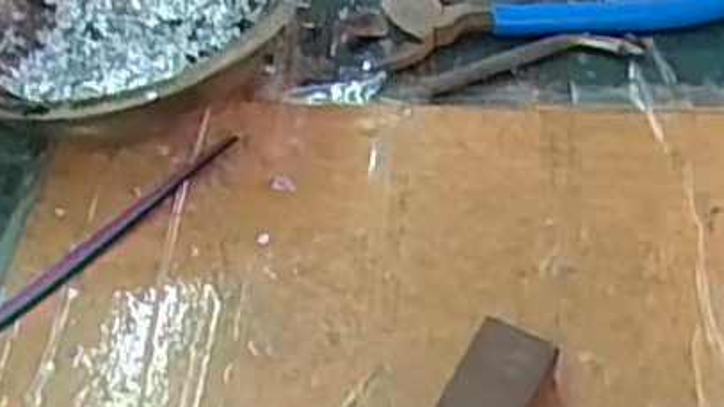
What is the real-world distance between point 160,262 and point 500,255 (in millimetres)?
95

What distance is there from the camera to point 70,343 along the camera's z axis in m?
0.283

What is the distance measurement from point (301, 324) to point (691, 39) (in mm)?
163

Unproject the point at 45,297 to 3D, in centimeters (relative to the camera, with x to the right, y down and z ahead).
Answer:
(-8.6, 2.6, 29.2)

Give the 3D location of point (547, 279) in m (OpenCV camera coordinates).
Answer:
(0.051, 0.021, 0.286)

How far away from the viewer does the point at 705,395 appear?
263 mm

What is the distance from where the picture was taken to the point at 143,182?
0.316 metres

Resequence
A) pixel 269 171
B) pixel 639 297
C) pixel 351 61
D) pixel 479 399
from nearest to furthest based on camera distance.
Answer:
1. pixel 479 399
2. pixel 639 297
3. pixel 269 171
4. pixel 351 61

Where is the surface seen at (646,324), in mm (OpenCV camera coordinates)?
(75, 32, 276)

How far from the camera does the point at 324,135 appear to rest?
32.4cm

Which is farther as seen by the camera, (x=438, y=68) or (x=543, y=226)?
(x=438, y=68)

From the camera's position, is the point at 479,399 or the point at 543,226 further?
the point at 543,226

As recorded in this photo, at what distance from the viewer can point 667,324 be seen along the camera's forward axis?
0.275 m

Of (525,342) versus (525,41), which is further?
(525,41)

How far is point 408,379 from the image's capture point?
10.62 inches

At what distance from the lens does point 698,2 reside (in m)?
0.341

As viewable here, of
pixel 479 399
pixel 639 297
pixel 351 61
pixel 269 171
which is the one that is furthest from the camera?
pixel 351 61

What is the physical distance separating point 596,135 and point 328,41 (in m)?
0.096

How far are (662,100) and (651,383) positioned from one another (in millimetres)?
102

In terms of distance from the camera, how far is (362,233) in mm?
299

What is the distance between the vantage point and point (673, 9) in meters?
0.340

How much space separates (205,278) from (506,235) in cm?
8.5

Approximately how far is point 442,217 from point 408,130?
3.5cm
